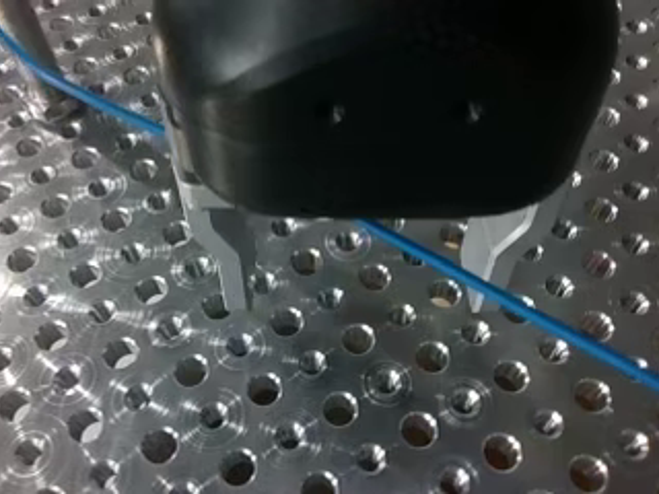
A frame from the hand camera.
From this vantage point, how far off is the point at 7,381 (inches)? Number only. 6.3
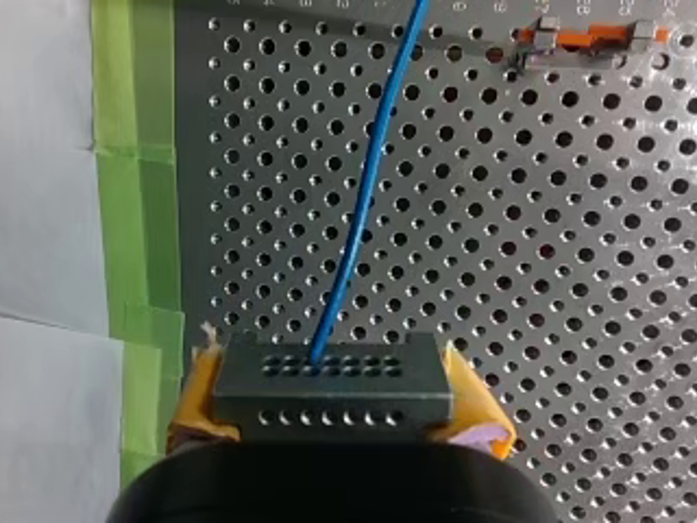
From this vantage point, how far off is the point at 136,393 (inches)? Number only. 16.9
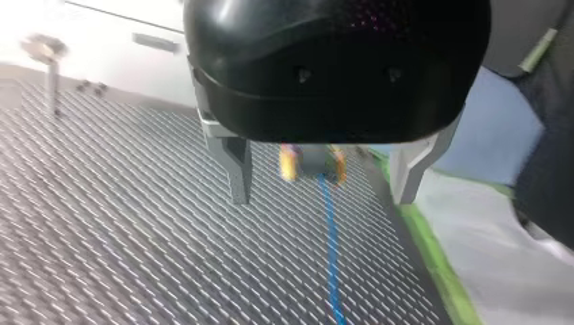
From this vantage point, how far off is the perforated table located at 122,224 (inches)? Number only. 17.9
